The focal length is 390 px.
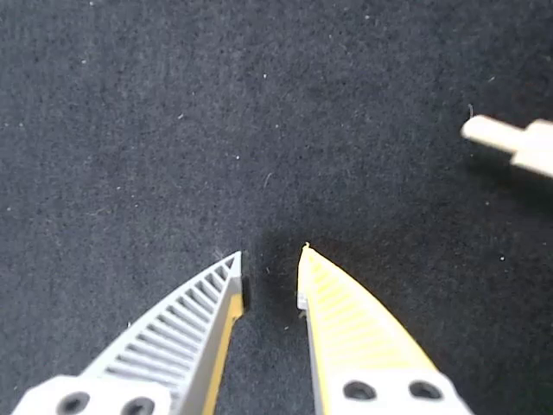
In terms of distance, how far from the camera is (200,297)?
0.343 ft

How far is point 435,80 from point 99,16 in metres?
0.120

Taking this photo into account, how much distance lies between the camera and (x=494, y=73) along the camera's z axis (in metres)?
0.125

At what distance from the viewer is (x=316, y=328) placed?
0.093 m

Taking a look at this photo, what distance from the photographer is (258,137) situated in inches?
5.33

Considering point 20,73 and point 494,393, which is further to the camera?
point 20,73

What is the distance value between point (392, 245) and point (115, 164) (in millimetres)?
101

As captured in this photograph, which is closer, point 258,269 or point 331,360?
point 331,360

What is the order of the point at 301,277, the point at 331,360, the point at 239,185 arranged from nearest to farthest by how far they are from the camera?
the point at 331,360
the point at 301,277
the point at 239,185

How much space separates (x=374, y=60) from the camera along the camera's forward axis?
0.426 feet

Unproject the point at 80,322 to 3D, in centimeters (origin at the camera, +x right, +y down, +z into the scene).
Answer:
(-6.8, 4.4, 14.5)

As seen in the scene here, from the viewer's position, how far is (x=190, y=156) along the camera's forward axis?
0.139 metres

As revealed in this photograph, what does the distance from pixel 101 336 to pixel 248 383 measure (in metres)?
0.056

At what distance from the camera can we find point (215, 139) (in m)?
0.137

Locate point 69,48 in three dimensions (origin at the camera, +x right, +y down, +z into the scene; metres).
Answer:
(-0.073, -0.057, 0.145)

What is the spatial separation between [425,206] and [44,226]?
136 millimetres

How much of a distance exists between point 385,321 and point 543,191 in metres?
0.073

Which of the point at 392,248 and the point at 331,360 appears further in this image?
the point at 392,248

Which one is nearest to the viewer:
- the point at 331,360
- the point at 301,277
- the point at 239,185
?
the point at 331,360

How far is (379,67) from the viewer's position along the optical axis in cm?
13.0

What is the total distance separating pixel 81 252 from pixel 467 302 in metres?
0.134

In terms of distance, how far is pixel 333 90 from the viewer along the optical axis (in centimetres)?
13.2

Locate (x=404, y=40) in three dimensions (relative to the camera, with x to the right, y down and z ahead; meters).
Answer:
(0.045, -0.053, 0.129)
